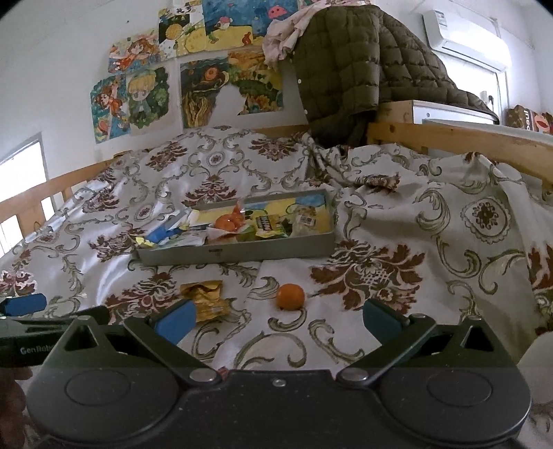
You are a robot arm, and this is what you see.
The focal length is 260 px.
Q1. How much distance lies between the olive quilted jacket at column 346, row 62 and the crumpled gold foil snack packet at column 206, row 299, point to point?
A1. The distance is about 33.3 in.

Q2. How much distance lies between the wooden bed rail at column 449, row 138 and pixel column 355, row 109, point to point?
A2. The distance is about 15.0 in.

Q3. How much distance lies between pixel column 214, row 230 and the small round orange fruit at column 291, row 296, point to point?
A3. The distance is about 7.9 in.

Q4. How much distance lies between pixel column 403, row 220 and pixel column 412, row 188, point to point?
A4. The distance is about 3.1 in.

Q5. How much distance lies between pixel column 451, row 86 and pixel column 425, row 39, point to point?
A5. The distance is about 34.4 in.

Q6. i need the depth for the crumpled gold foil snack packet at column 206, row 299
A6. About 13.0 in.

